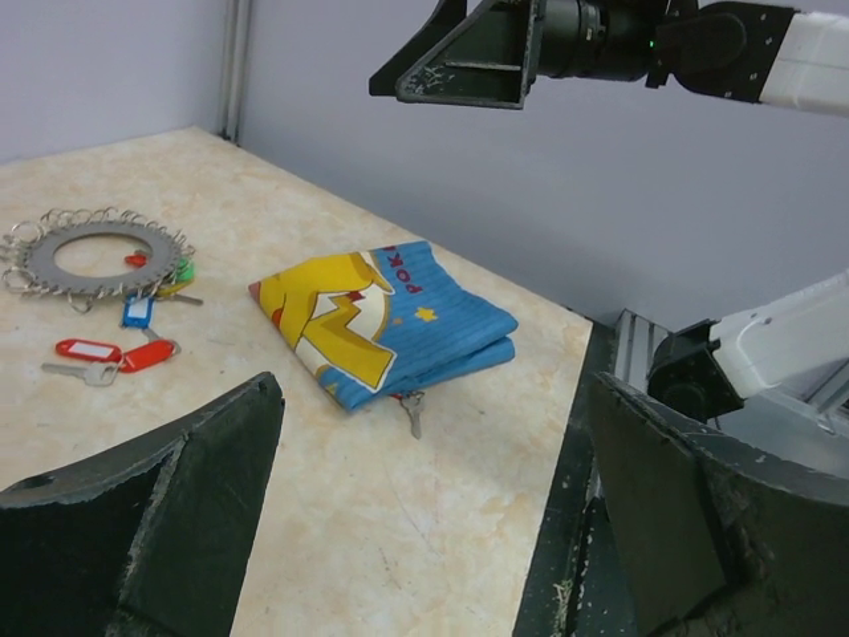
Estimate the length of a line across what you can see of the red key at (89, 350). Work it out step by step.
Real size: about 5.1 cm
Endpoints: (56, 346), (121, 355)
Apparent size = sqrt((121 - 56)^2 + (355 - 346)^2) = 66 px
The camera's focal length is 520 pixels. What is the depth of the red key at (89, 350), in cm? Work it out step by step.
Depth = focal length * real size / apparent size = 520 * 5.1 / 66 = 40.2 cm
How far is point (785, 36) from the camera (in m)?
0.33
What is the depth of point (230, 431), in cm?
11.2
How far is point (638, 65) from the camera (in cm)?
37.7
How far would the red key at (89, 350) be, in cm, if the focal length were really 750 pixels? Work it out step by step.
Depth = focal length * real size / apparent size = 750 * 5.1 / 66 = 58.0 cm
